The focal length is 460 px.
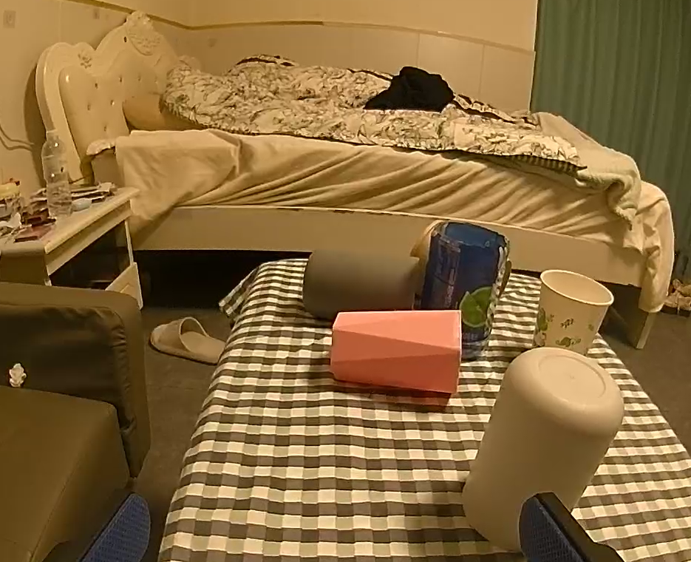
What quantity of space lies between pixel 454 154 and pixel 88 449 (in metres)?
1.188

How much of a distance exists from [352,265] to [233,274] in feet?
4.266

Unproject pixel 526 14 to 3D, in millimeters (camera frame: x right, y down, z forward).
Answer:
(1115, -1729, 2347)

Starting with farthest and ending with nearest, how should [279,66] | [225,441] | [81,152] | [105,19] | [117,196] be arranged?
1. [279,66]
2. [105,19]
3. [81,152]
4. [117,196]
5. [225,441]

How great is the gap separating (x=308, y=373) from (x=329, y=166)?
1.006m

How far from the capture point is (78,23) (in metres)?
1.266

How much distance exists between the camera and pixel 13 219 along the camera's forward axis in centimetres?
84.3

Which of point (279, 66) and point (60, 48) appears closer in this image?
point (60, 48)

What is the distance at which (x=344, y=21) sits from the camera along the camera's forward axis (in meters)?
2.407

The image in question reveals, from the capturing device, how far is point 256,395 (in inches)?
13.00

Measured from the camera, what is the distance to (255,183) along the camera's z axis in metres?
1.290

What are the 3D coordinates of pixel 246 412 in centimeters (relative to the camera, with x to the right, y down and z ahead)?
(-7.1, 9.3, 31.0)

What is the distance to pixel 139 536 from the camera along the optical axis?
8.9 centimetres

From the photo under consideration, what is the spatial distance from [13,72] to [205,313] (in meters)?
1.027

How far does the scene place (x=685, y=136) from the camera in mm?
2558

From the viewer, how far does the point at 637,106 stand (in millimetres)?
2552

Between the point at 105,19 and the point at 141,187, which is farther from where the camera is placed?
the point at 105,19
